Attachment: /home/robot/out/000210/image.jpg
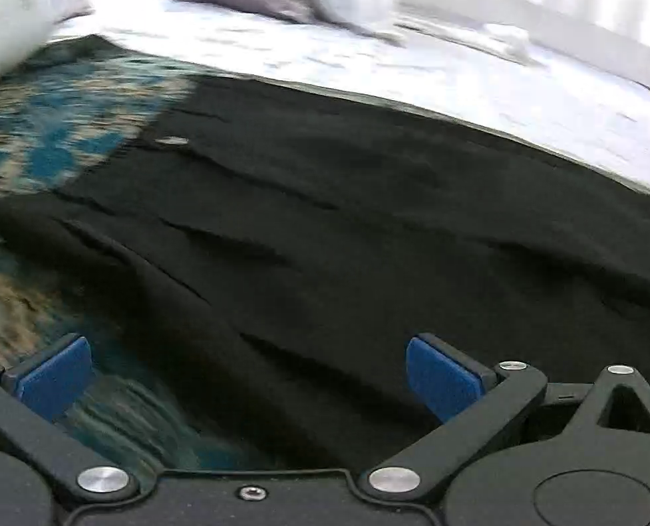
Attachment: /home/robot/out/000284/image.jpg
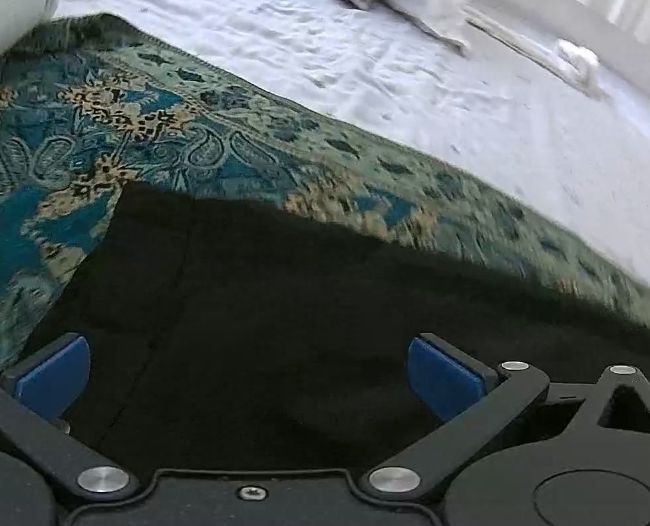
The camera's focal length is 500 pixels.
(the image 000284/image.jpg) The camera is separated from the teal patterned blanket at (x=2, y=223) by 26 cm.
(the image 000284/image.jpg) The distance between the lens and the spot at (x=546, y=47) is 107 cm.
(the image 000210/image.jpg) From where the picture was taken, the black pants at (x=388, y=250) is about 31 cm away.
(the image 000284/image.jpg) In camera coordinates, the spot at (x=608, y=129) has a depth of 83 cm.
